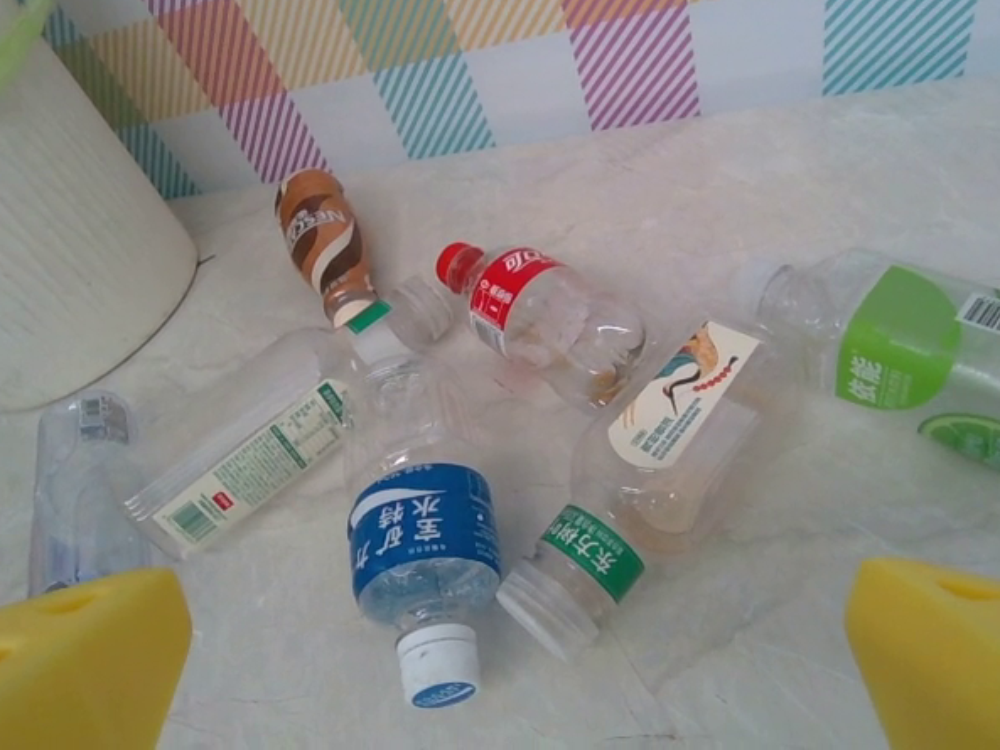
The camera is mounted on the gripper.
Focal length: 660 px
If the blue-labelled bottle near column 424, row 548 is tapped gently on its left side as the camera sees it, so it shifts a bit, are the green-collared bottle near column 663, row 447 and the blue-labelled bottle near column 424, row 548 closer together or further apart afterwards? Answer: Closer together.
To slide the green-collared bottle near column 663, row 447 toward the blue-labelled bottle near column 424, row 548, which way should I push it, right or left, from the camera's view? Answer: Left.
